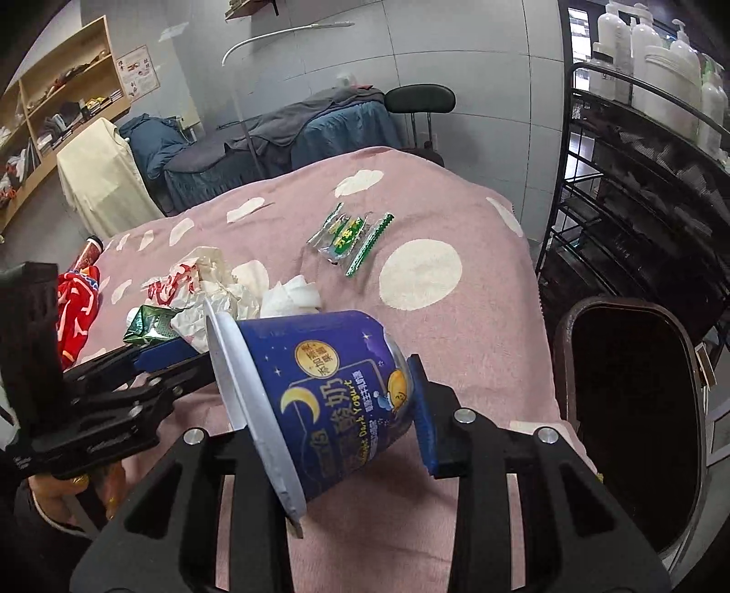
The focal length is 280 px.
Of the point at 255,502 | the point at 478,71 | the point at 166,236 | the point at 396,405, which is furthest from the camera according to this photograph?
the point at 478,71

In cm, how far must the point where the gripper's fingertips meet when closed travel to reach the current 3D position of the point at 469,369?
6.6

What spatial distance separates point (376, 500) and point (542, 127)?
3.976 feet

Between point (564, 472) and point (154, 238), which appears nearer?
point (564, 472)

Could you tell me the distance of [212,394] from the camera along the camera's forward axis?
20.6 cm

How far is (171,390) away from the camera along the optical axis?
0.12 metres

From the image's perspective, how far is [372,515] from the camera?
110 millimetres

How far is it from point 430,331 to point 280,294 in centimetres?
13.7

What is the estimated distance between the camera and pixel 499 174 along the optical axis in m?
1.07

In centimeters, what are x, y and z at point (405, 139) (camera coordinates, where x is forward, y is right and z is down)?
(115.3, 16.6, -71.9)

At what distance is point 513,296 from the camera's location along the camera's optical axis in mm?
201

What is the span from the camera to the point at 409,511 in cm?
10.8

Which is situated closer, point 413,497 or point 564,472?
point 564,472

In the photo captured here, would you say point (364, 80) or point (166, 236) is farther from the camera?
point (364, 80)

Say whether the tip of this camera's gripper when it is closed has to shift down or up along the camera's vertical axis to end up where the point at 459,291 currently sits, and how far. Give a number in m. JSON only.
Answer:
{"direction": "up", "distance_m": 0.039}

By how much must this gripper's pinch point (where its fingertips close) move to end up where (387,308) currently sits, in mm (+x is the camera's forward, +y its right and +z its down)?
(85, 12, -26)

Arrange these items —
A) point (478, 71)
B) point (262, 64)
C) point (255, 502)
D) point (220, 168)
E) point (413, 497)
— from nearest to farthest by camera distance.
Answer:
1. point (255, 502)
2. point (413, 497)
3. point (478, 71)
4. point (220, 168)
5. point (262, 64)

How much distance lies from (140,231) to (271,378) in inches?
33.27

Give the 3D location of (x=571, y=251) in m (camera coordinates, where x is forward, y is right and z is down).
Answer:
(0.553, 0.495, -0.108)

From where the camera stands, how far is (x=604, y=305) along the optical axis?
228 millimetres

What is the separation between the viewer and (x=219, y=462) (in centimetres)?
6.0

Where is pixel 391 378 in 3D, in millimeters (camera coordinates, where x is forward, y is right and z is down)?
(94, 7, 29)

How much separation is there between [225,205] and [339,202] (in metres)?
0.27

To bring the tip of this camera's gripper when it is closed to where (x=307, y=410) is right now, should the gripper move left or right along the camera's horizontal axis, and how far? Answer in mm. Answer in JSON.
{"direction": "left", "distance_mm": 17}

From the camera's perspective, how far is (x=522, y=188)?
104.4cm

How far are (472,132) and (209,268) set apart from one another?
1181 mm
